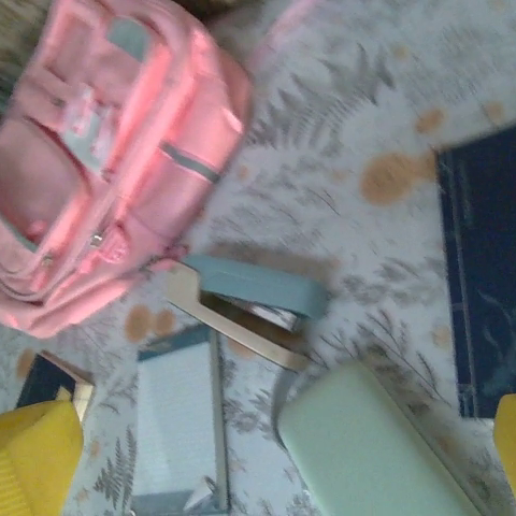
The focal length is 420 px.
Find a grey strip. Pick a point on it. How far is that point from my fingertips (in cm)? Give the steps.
Where the fingertips would meet: at (288, 417), depth ≈ 9.3 cm
Grey strip: at (183, 160), depth ≈ 40.9 cm
Ahead = object depth - fingertip depth = 40.9 - 9.3 = 31.6 cm
Right of the fingertips ≈ -9.8 cm
Down from the fingertips ≈ -13.0 cm
Distance = √(ahead² + right² + down²) = √(31.6² + (-9.8)² + (-13.0)²) = 35.5 cm
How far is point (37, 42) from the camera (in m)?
0.647
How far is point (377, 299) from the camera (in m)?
0.306
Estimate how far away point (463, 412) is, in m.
0.249
